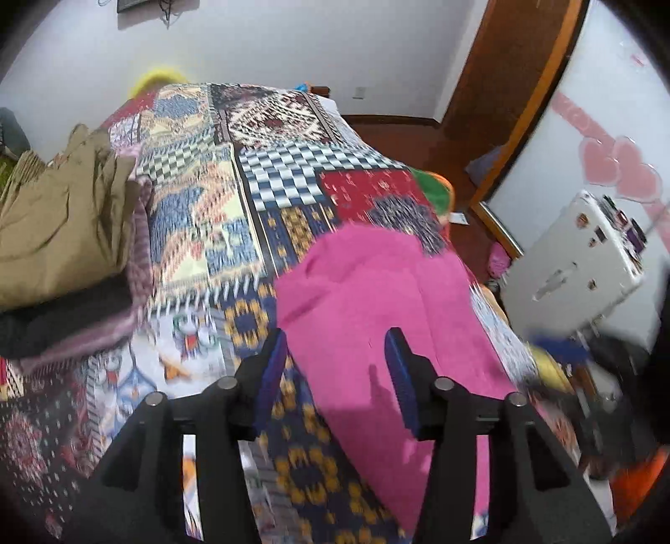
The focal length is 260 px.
Depth estimate for the spot at (468, 330), please.
(A) 8.1 in
(B) 1.0 in
(C) 4.0 in
(D) 2.0 in
A
Compared with the spot at (555, 226), is the spot at (511, 352) farther from the camera?
(A) Yes
(B) No
B
Is the spot at (513, 225) out past 19 in from the camera?
(A) Yes
(B) No
A
